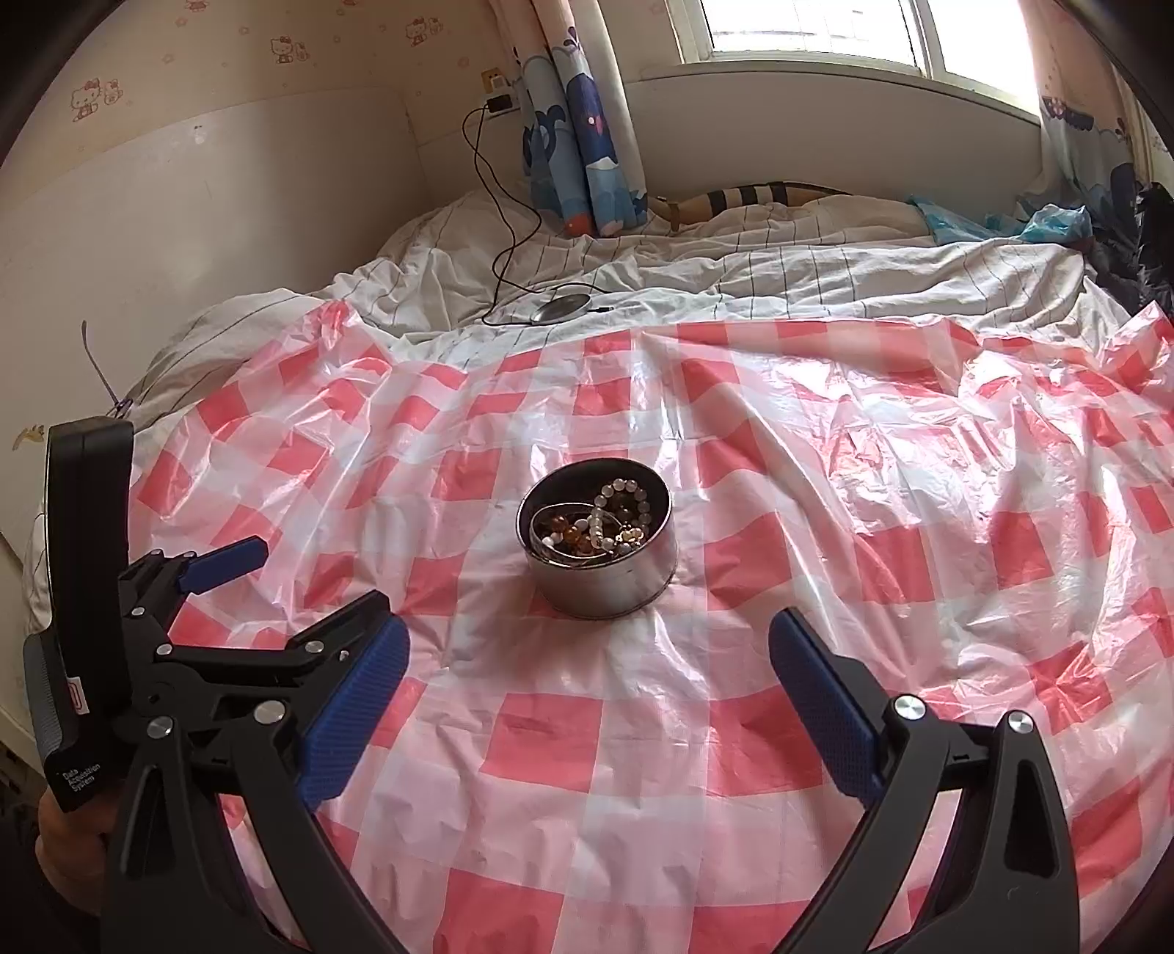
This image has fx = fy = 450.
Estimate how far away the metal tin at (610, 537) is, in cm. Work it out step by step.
Physical span ≈ 9.0 cm
Edges: (523, 548), (673, 530)
Span in pixels = √((673 − 523)² + (548 − 530)²) = 151 px
Distance from the camera = focal length × physical span ÷ span in pixels = 450 × 9.0 ÷ 151 = 26.8 cm
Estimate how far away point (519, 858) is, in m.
0.16
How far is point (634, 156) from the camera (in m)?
0.78
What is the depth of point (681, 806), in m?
0.17
